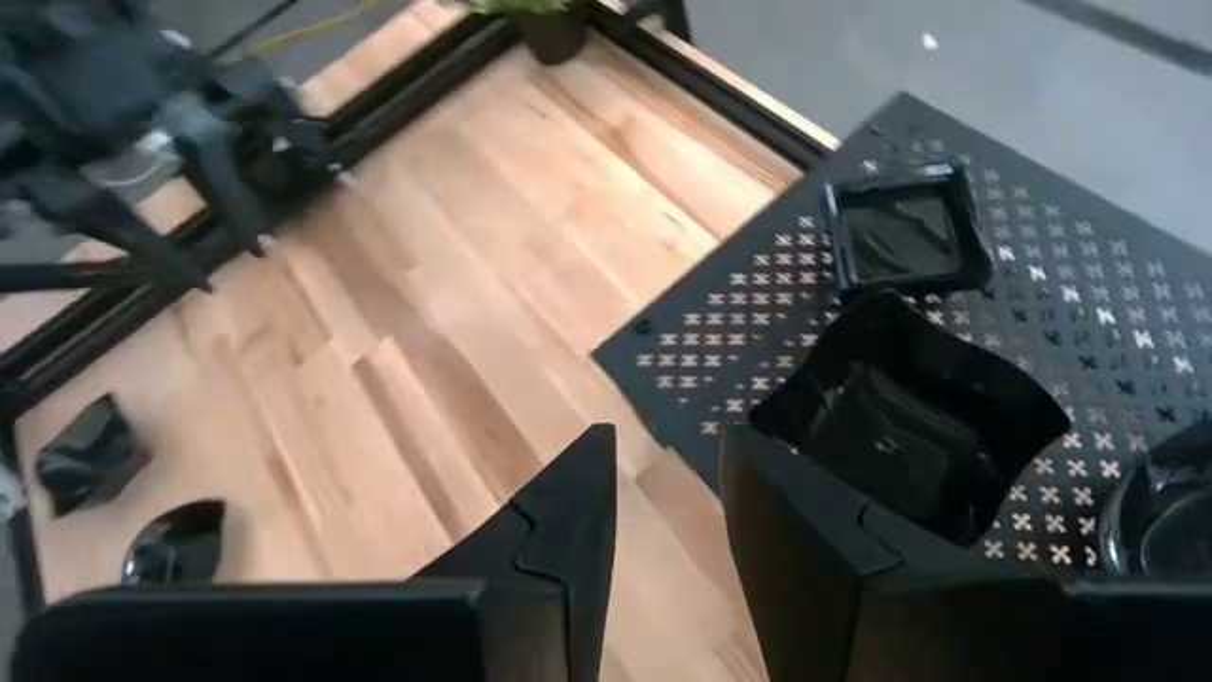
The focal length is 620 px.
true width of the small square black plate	6 cm
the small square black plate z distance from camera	28 cm
